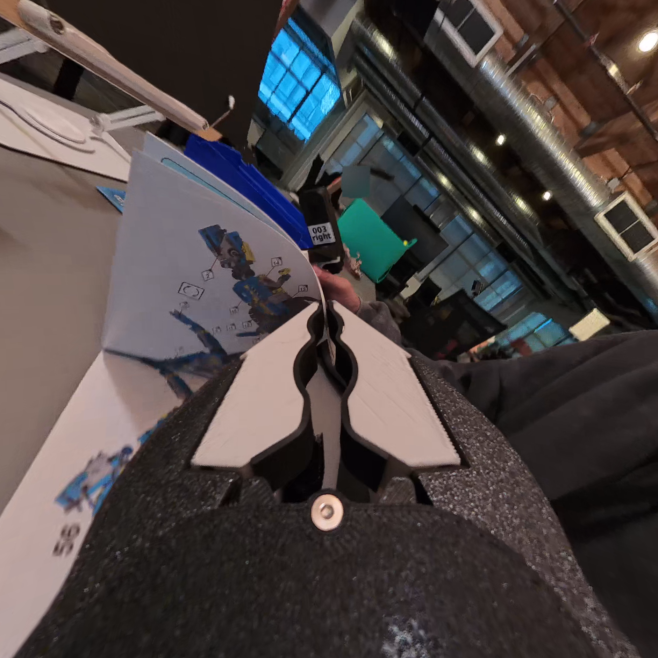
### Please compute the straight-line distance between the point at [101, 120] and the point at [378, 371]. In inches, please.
About 24.0 inches, straight-line.

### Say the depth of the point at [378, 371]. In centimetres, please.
Roughly 8.9 centimetres.

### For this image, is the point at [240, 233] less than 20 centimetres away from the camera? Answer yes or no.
yes

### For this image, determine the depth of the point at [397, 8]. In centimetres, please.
Close to 70.9 centimetres.

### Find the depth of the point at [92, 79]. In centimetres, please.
262.1 centimetres, roughly.

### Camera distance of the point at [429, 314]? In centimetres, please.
The camera is 162.2 centimetres from the point at [429, 314].

